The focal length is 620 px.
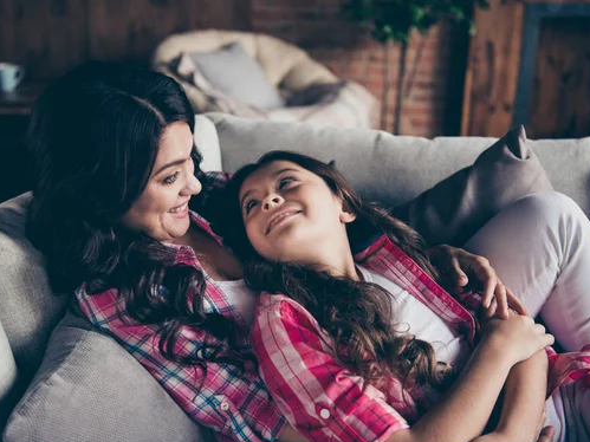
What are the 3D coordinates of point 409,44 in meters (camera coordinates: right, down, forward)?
(0.74, -1.14, 4.02)

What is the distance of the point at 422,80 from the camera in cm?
409

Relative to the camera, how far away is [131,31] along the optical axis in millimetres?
3969

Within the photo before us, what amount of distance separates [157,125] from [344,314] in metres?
0.46

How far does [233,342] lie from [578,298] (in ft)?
2.48

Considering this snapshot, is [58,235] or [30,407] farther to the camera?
[58,235]

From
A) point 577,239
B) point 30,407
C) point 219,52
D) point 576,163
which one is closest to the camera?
point 30,407

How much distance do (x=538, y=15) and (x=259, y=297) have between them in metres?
3.49

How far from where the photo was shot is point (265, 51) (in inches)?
146

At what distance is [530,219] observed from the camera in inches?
52.0

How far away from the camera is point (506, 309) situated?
3.84 feet

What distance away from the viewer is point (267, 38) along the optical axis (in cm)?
373

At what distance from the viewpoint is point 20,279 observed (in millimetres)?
1029

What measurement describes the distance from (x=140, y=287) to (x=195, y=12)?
3.32 m

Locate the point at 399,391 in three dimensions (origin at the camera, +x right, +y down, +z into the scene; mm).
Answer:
(166, 273, 999)

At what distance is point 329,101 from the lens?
3.23 m

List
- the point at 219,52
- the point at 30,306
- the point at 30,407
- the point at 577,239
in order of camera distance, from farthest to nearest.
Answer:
the point at 219,52
the point at 577,239
the point at 30,306
the point at 30,407

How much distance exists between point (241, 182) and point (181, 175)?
0.70 feet

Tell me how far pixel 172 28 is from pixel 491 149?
9.83 ft

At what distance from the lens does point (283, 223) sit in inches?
45.9

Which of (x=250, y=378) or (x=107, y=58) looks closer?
(x=250, y=378)

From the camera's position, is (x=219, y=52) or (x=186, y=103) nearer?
(x=186, y=103)

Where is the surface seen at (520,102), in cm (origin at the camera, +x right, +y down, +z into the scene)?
(147, -77, 408)
